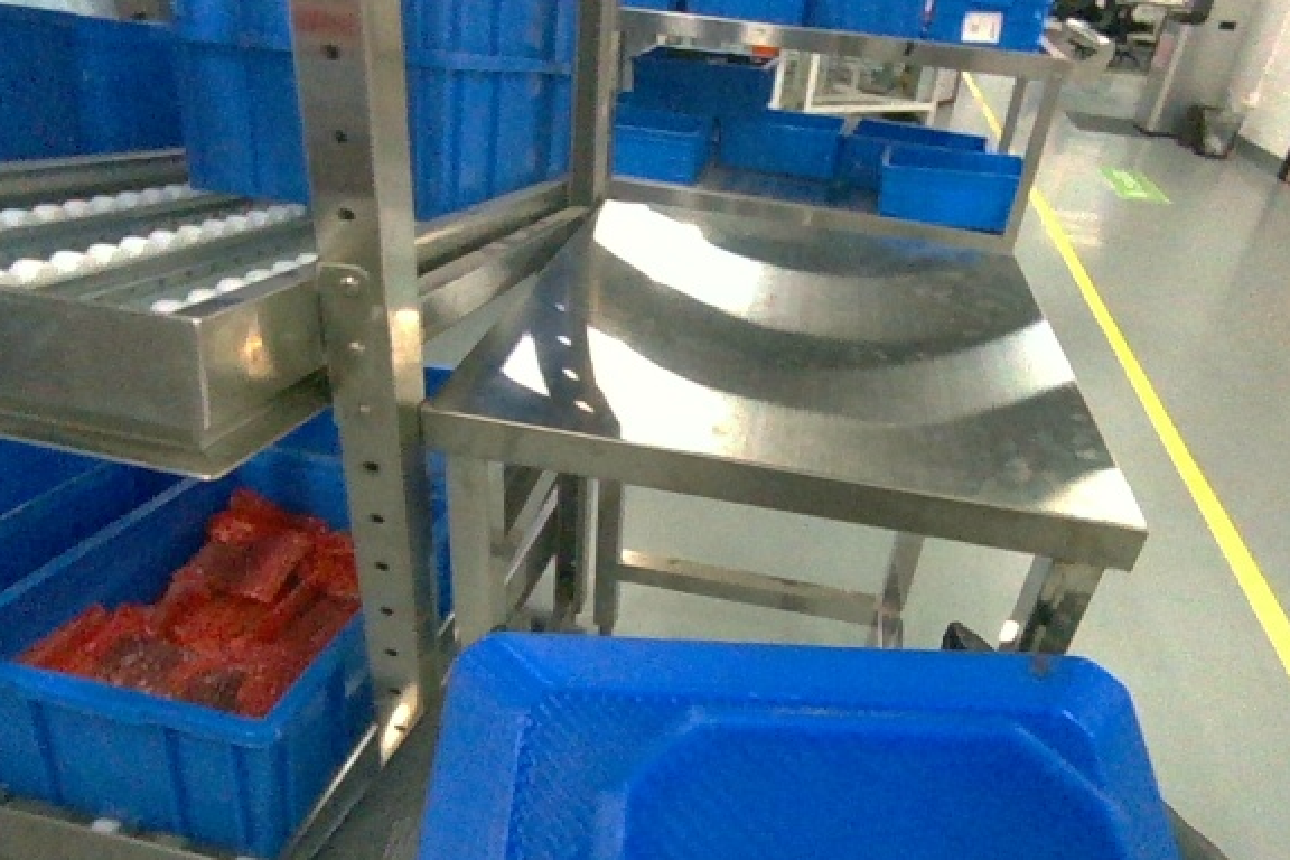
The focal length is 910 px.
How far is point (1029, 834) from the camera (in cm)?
6.3
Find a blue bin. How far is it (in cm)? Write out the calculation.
Location: (655, 809)
Edge pixels: (428, 807), (1163, 807)
Size in pixels = 1163 - 428 = 735 px
Actual size: about 5.7 cm
Depth = focal length * actual size / size in pixels = 910 * 5.7 / 735 = 7.1 cm
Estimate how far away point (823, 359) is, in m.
0.854
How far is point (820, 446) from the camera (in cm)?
70.8
